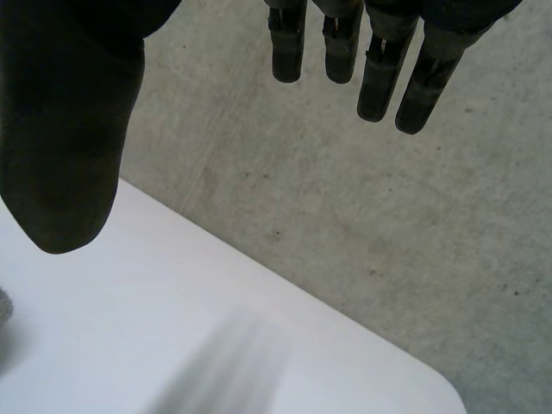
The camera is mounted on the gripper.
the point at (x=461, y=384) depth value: 65.4 centimeters
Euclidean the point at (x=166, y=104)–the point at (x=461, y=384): 81.4 centimeters
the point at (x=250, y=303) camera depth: 55.9 centimeters
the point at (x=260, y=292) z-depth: 60.5 centimeters
